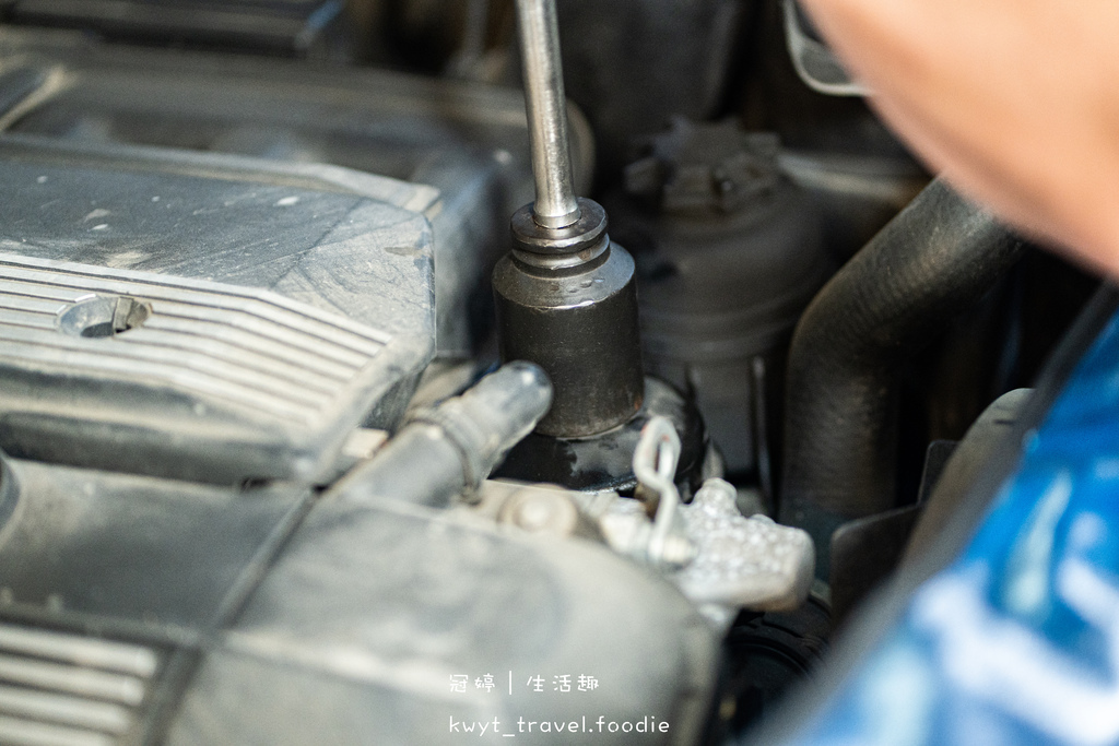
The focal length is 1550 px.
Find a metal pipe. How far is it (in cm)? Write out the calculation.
Location: (452, 441)
Edge pixels: (333, 498), (549, 381)
Span in the image = sqrt((549 - 333)^2 + (498 - 381)^2) = 246 px
Real span: about 7.5 cm
Distance from the camera = focal length * real span / span in the image = 1550 * 7.5 / 246 = 47.3 cm
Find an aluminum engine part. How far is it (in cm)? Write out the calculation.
Location: (743, 555)
Edge pixels: (680, 510), (805, 598)
Span in the image = sqrt((805 - 680)^2 + (598 - 510)^2) = 153 px
Real span: about 4.7 cm
Distance from the camera = focal length * real span / span in the image = 1550 * 4.7 / 153 = 47.6 cm
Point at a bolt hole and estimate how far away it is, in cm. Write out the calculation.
Location: (104, 317)
Edge pixels: (58, 322), (150, 310)
Span in the image = sqrt((150 - 58)^2 + (322 - 310)^2) = 93 px
Real span: about 3.1 cm
Distance from the camera = focal length * real span / span in the image = 1550 * 3.1 / 93 = 51.7 cm
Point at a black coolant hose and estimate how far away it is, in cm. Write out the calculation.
Location: (874, 354)
Edge pixels: (793, 524), (954, 192)
Span in the image = sqrt((954 - 793)^2 + (524 - 192)^2) = 369 px
Real span: about 15.0 cm
Distance from the camera = focal length * real span / span in the image = 1550 * 15.0 / 369 = 63.0 cm
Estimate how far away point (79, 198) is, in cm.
59.1
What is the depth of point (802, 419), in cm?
66.2
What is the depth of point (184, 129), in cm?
73.8
